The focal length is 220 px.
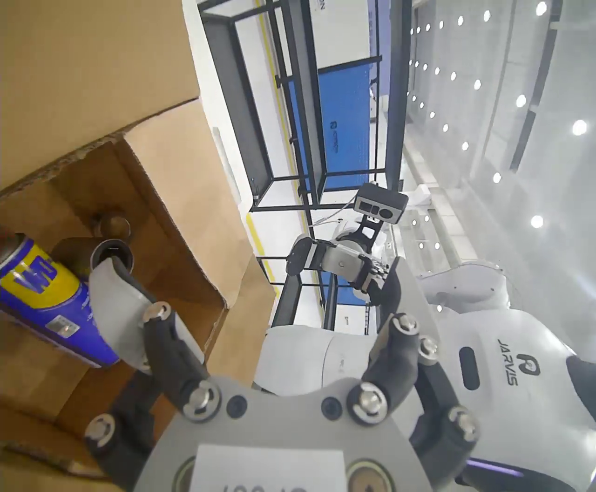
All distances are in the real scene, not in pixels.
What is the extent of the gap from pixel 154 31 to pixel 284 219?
2815mm

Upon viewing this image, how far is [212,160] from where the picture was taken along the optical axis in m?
0.260

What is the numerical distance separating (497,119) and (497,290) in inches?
205.88

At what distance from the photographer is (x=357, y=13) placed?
1.881 m

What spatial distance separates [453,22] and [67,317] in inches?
273.47

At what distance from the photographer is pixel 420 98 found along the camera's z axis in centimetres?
520.3

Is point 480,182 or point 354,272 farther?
point 480,182

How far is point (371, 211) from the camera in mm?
315

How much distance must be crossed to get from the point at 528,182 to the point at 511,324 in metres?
4.864

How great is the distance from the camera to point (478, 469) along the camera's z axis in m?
0.268

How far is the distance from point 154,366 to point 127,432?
2.6cm

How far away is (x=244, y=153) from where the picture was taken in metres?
1.114

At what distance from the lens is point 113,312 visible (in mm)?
74

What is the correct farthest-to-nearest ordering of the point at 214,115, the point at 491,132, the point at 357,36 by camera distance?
the point at 491,132, the point at 357,36, the point at 214,115

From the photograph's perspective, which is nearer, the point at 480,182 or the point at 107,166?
the point at 107,166

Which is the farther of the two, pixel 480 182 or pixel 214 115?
pixel 480 182

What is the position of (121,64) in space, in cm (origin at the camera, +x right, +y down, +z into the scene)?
(-10.9, -12.4, 13.8)

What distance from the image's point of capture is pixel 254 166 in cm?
122.2

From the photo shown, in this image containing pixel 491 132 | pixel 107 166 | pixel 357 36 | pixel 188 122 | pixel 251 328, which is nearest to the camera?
pixel 188 122

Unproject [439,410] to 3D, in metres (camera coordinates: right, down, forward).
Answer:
(0.049, 0.051, 0.067)

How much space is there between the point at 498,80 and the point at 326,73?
3.602 meters

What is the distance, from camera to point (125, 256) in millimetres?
248

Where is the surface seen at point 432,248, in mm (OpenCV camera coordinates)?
(3477, -33, 5163)
